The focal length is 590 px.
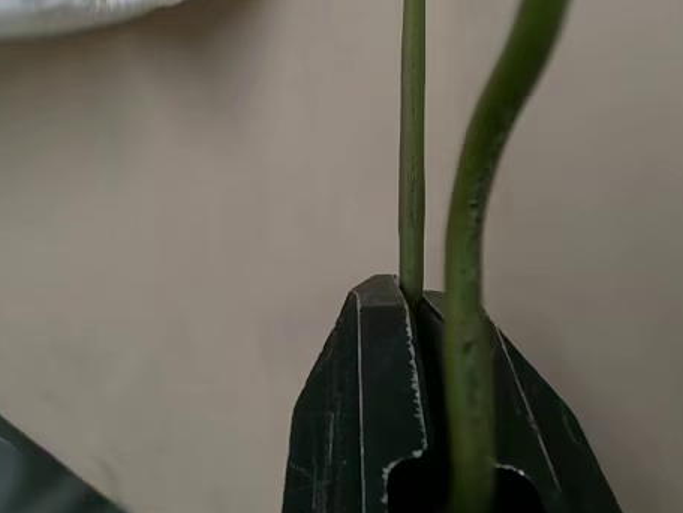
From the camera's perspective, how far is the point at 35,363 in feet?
0.551

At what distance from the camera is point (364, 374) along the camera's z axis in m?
0.067

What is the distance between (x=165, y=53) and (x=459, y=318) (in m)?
0.135

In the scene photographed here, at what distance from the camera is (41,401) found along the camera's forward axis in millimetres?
167

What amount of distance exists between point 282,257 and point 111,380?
0.192ft

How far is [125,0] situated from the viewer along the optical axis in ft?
0.522

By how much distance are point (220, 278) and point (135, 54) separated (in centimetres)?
6.8

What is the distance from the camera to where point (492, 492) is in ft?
0.196

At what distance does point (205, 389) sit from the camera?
161mm

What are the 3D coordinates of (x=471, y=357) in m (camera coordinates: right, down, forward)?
(0.015, 0.011, 0.067)

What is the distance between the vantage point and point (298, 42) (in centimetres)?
16.5

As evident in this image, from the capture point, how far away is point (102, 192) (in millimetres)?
168

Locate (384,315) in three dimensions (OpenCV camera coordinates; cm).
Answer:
(0.5, 0.7, 7.5)

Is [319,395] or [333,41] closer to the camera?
[319,395]

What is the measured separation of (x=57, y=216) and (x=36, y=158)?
0.018m

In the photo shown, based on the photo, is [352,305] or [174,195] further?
[174,195]

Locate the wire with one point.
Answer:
[412,84]
